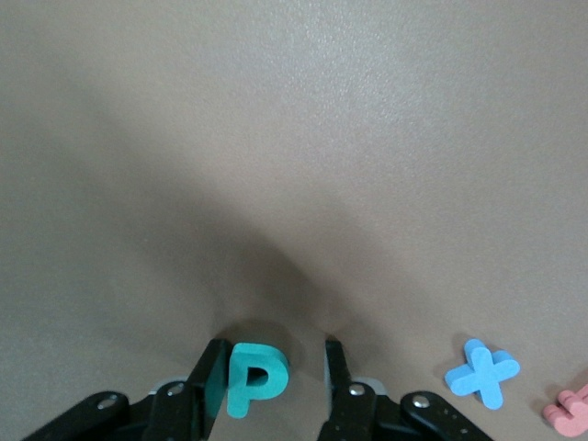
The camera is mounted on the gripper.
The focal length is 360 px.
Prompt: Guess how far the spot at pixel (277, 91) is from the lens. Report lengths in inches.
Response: 5.4 inches

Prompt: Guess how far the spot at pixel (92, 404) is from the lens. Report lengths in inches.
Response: 4.1 inches

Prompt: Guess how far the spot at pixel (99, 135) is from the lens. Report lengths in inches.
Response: 5.5 inches

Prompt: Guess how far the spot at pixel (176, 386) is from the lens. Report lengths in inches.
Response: 4.6 inches

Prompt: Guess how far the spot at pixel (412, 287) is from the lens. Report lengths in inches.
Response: 5.9 inches

